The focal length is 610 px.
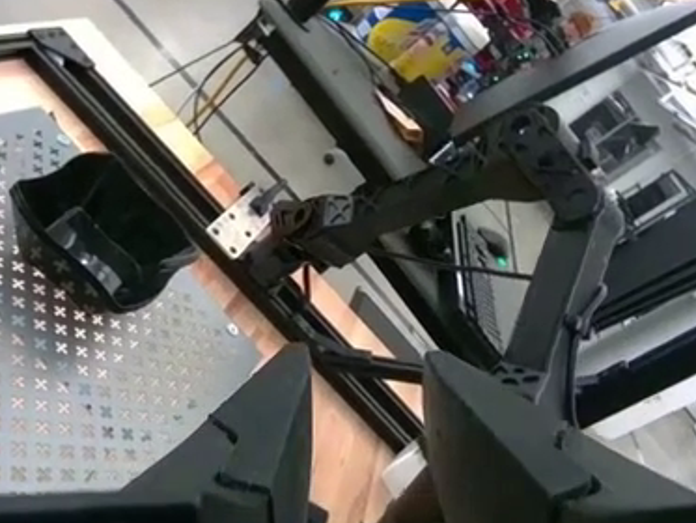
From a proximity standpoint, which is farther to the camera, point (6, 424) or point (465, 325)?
point (465, 325)

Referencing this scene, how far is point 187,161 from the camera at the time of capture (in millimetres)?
796

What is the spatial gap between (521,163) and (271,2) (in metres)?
0.694

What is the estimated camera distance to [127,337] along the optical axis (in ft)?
1.128

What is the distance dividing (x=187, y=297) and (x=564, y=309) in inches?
10.75

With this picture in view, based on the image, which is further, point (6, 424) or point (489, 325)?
point (489, 325)

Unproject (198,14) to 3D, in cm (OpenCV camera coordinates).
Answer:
(-87.0, -143.7, 348.2)

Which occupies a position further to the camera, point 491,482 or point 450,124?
point 450,124

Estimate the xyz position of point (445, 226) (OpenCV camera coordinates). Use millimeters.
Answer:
(190, -68, 1208)

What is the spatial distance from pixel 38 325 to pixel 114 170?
0.353ft

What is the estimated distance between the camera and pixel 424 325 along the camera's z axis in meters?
1.048

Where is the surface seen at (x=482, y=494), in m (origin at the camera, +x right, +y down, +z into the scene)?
(0.017, 0.030, 0.079)

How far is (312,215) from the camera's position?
67.9 cm

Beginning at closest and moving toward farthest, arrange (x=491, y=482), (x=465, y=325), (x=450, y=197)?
(x=491, y=482)
(x=450, y=197)
(x=465, y=325)

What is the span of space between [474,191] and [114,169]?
0.330 m

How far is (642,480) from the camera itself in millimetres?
64

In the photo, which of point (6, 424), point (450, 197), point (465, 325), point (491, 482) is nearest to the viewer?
point (491, 482)

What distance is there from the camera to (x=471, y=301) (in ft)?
3.410

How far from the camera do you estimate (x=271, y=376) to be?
0.294 feet

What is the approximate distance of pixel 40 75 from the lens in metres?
0.662

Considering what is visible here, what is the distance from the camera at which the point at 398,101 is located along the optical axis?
118.5 cm

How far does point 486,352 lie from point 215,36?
306.7cm

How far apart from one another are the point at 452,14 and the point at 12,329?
1232mm
